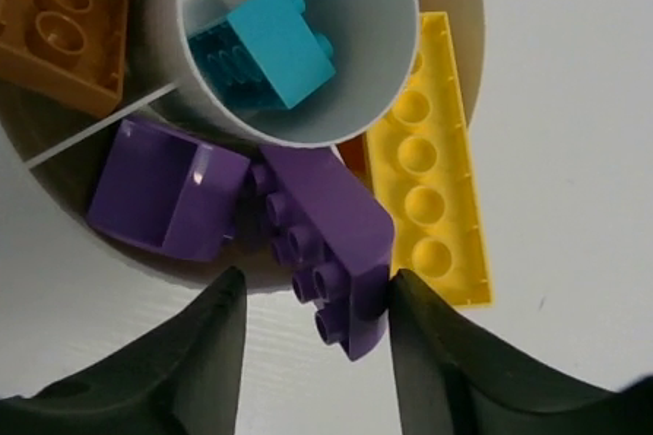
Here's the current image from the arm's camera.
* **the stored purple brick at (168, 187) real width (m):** 0.03
